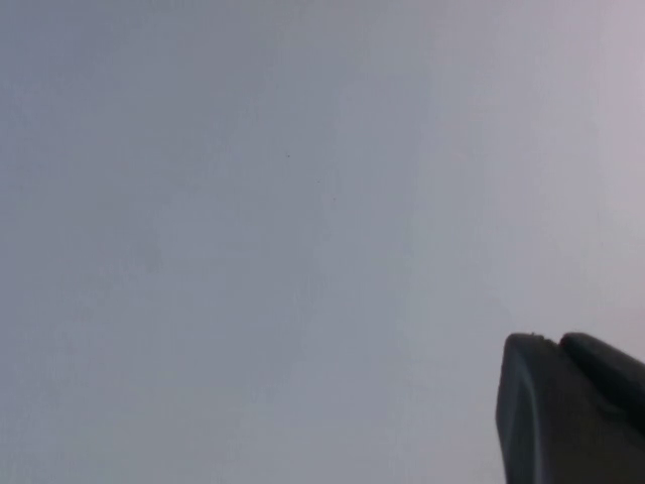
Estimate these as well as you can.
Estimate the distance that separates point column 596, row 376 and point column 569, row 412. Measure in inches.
0.6 inches
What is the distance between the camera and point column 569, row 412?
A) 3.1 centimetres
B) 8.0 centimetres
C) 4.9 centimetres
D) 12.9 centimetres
B
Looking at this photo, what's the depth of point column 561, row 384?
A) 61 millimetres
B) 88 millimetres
B
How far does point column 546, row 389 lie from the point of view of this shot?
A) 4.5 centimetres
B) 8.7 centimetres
B
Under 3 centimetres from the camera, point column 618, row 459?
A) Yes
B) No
B
